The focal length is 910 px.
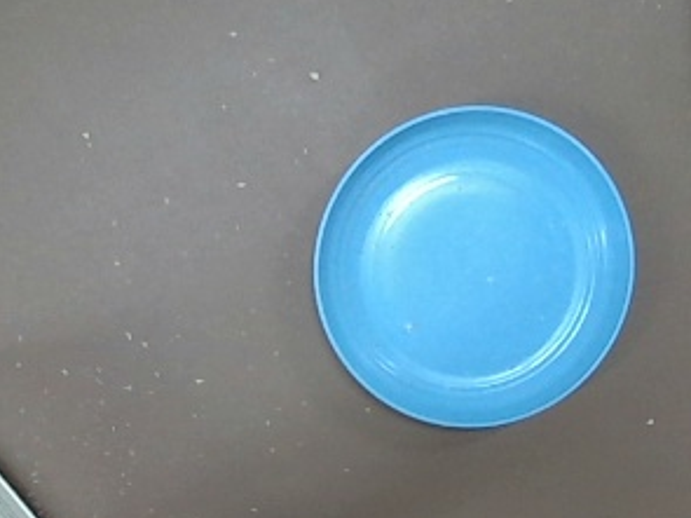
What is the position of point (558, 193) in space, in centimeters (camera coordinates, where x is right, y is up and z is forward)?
(13.1, 3.9, 58.1)

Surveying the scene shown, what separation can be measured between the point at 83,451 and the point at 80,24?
271mm

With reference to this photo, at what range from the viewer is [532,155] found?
57.9cm

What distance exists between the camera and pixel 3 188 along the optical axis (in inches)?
22.56

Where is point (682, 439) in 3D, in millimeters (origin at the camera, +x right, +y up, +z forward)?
(223, -120, 604)

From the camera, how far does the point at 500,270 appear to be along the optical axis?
0.586 m

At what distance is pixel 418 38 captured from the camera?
58.8 cm

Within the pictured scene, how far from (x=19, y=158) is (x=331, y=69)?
204 mm

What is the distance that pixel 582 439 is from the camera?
60.0 centimetres

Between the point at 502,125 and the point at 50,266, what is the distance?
297mm

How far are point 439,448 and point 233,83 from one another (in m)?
0.269

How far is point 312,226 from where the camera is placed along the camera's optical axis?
1.925 ft

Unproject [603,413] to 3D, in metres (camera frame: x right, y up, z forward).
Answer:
(0.169, -0.102, 0.600)

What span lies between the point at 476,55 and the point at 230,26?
154 mm

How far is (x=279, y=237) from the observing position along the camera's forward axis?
23.06 inches

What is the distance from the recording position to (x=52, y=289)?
22.70 inches

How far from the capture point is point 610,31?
59.6cm

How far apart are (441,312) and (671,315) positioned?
0.151m
